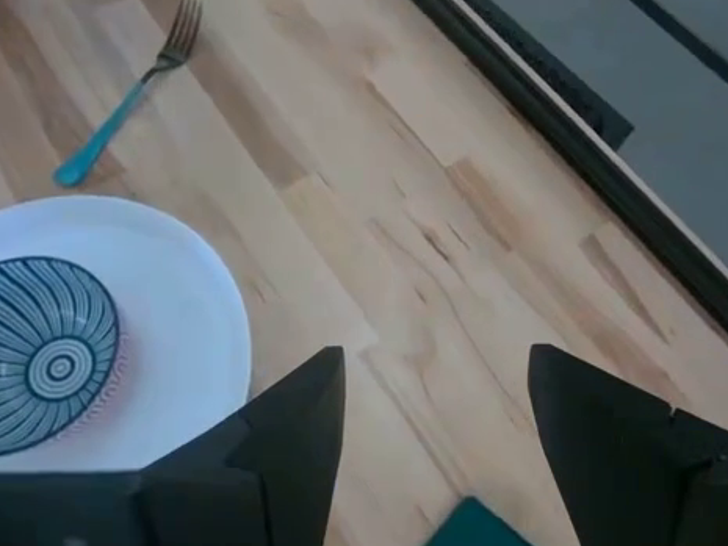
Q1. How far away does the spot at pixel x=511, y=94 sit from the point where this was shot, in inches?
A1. 17.8 inches.

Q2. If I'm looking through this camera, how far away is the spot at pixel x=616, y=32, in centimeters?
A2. 169.0 centimeters.

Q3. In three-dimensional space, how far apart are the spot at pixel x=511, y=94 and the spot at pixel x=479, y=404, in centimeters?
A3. 27.9 centimeters.

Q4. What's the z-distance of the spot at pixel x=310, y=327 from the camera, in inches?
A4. 14.6 inches.

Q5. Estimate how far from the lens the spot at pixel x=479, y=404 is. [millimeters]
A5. 349 millimeters.

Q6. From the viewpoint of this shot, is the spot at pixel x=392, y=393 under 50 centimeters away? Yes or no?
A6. Yes.

